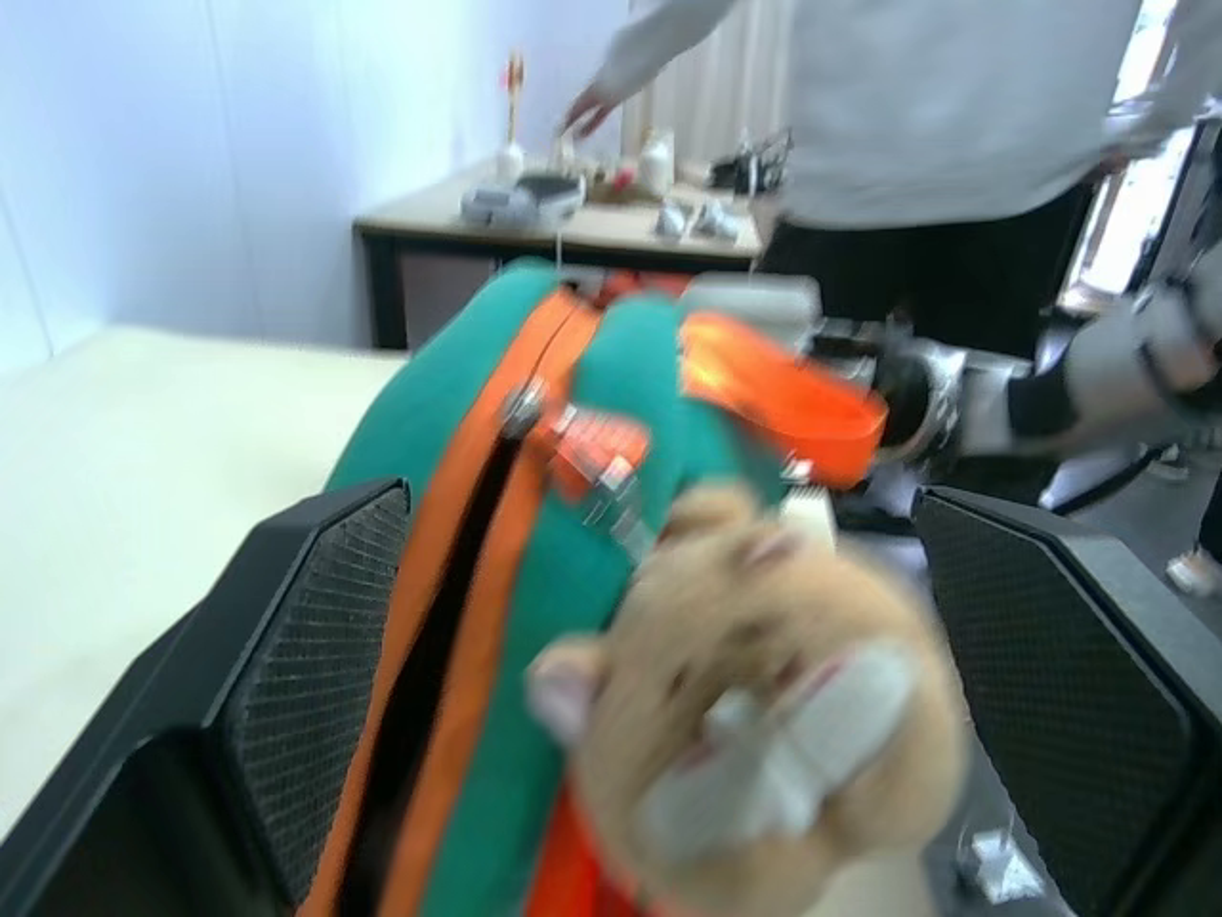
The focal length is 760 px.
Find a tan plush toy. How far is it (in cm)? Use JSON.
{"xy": [760, 717], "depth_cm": 12.9}
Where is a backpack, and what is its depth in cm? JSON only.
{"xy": [451, 812], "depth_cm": 15.0}
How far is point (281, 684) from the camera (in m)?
0.07
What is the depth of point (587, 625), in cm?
15.3
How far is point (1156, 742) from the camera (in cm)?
6.0
